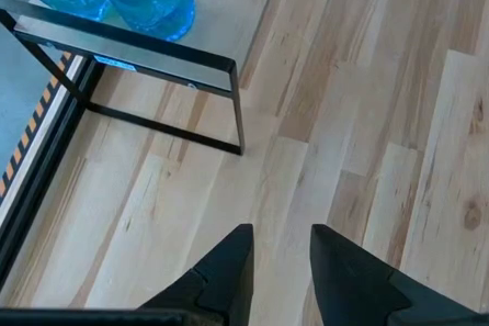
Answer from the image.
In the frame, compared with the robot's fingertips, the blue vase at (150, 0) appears higher.
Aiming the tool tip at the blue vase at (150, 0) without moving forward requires 8.1 centimetres to the left and 8.7 centimetres up.
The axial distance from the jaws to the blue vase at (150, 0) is 16.9 centimetres.
